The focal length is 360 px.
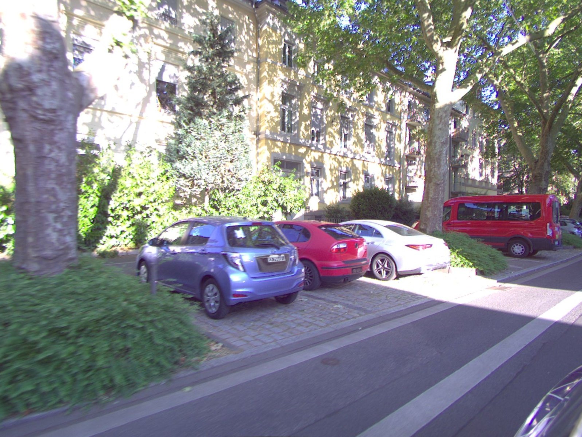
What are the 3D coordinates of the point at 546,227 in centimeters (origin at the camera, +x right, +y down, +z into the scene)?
(965, 31, 1428)

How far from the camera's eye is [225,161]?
45.4ft

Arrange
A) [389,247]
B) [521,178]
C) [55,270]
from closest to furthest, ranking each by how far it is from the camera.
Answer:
[55,270]
[389,247]
[521,178]

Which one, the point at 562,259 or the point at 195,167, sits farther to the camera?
the point at 562,259

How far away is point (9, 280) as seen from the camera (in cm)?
385

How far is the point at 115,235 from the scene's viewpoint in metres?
11.4

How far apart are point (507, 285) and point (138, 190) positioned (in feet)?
35.9

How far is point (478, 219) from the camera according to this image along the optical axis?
15872 mm

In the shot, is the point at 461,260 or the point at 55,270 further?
the point at 461,260

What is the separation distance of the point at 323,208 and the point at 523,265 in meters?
13.6

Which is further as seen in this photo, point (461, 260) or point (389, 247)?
point (461, 260)

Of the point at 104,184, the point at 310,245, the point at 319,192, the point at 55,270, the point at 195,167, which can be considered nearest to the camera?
the point at 55,270

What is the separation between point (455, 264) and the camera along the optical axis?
34.7ft

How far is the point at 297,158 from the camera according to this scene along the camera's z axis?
21.7m

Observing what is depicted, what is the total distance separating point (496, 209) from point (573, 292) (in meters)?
8.36

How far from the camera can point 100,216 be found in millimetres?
10921

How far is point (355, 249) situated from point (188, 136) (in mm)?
8490

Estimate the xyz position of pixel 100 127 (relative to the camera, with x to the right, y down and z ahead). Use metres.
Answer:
(-7.81, -3.60, 14.34)

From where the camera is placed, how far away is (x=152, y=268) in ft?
22.4

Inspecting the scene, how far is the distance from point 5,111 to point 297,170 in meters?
18.6

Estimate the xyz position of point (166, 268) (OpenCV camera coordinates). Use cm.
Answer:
(-227, 88, 642)

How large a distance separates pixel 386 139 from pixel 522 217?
16.8m

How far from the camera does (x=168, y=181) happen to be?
12.3m
